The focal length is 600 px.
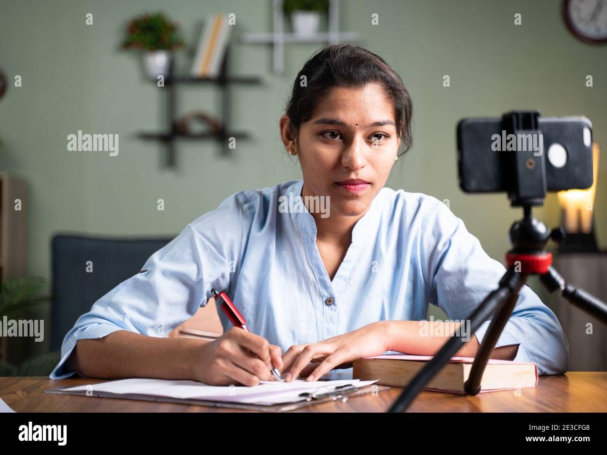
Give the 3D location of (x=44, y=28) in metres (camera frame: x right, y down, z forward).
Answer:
(-1.30, -1.00, 3.02)

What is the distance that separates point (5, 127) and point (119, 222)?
75 centimetres

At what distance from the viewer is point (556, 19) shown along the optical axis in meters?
3.02

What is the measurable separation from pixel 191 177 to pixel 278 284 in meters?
1.86

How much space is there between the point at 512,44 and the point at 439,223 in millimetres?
2055

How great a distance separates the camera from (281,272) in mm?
1289

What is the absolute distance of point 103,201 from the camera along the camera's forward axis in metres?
3.03

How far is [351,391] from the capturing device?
76 cm

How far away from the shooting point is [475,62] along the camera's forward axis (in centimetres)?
302

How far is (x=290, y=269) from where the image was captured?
4.24 feet

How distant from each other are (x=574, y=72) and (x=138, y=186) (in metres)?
2.27

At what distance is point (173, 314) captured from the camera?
120 centimetres

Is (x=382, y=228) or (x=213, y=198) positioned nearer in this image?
(x=382, y=228)

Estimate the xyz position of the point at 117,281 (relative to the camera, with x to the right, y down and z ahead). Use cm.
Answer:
(-66, 19, 212)

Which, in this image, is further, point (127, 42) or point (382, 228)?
point (127, 42)

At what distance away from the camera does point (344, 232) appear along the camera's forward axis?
1.34 m

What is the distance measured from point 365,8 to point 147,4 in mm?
1077

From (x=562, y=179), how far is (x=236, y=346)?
467 mm

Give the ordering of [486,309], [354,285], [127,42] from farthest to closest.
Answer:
[127,42], [354,285], [486,309]

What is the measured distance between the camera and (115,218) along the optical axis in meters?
3.02

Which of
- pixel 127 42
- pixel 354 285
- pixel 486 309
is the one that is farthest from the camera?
pixel 127 42

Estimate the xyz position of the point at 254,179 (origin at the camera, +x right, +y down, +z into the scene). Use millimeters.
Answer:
(-245, -243, 3033)
